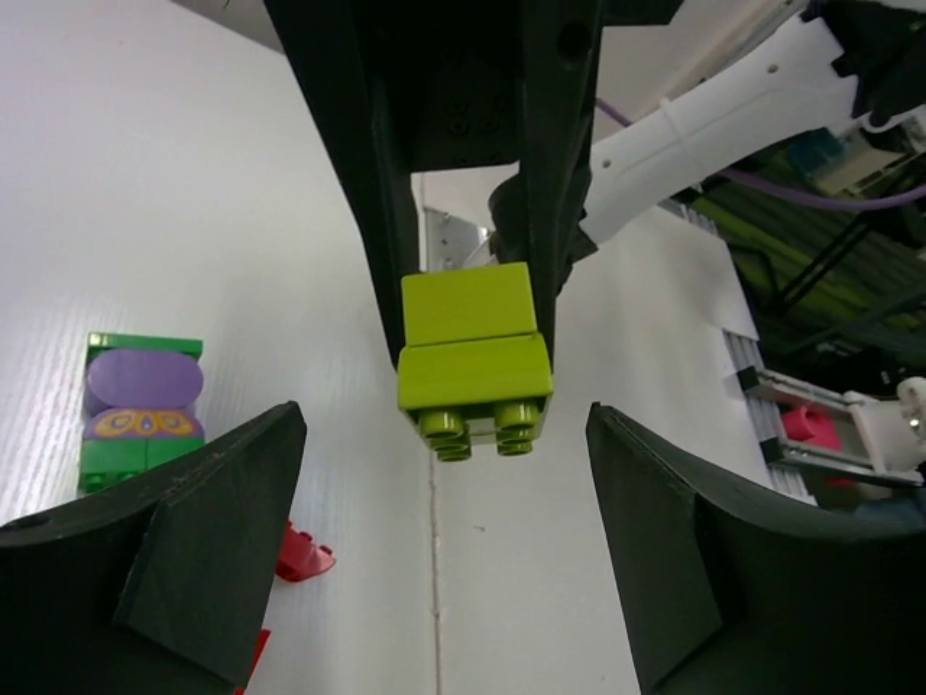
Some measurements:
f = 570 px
Relative to the hand, does the green brick seen at (110, 462) fall on the left or right? Left, judging by the image.
If the hand keeps moving straight where it points, how far until the fingertips are level with the green brick seen at (110, 462)? Still 72 mm.
Relative to my fingertips, how far to the side is the purple brick seen at (146, 380)? 187 mm left, approximately.
What advance is still needed to bring the fingertips level with the purple brick seen at (146, 380)? Roughly 125 mm.
